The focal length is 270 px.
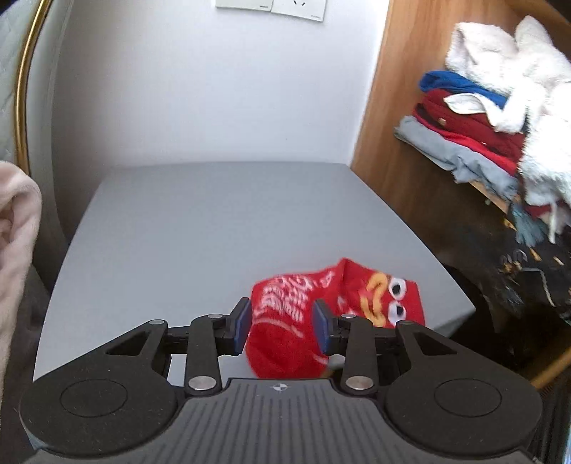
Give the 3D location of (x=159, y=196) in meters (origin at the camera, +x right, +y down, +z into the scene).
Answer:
(-0.163, -0.063, 0.320)

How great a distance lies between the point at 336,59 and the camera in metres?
0.343

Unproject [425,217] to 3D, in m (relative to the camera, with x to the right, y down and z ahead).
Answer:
(0.366, -0.070, 0.623)

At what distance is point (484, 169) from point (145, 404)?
39.3 cm

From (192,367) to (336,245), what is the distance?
0.799ft

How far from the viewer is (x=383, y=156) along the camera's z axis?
47.2 centimetres

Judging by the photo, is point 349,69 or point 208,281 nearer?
point 208,281

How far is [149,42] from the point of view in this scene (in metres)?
0.253

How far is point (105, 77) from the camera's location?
0.858 ft

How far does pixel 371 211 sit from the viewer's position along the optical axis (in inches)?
14.26

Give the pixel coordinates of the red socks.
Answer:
(291, 315)

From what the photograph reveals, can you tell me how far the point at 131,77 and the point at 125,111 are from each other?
5.4 centimetres

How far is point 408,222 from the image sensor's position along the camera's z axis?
620 millimetres

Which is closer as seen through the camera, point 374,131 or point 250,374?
point 250,374

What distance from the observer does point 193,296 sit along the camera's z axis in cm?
21.6

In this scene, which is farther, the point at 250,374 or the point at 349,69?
the point at 349,69

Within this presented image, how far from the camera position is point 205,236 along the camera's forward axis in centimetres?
27.4

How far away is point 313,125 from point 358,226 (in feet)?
0.658
